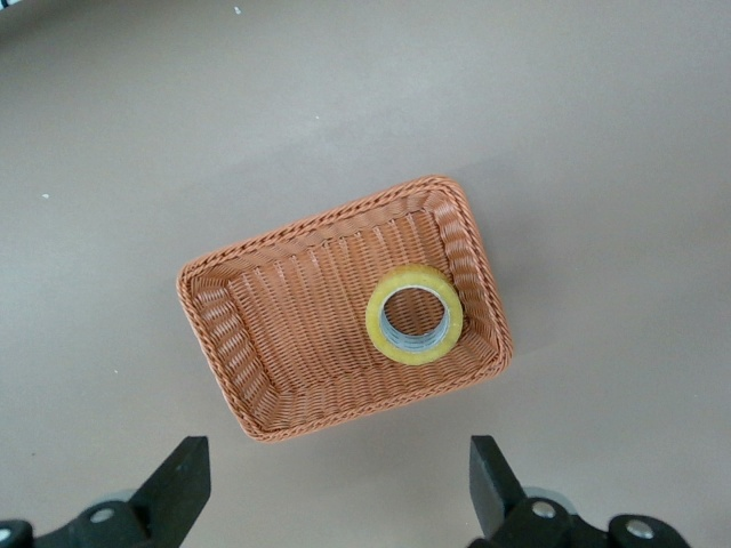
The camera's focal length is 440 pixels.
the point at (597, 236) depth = 53.9 centimeters
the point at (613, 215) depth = 53.3 centimeters
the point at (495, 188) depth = 53.3 centimeters
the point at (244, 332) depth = 57.8 centimeters
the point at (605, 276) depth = 54.8 centimeters
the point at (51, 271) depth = 57.9 centimeters
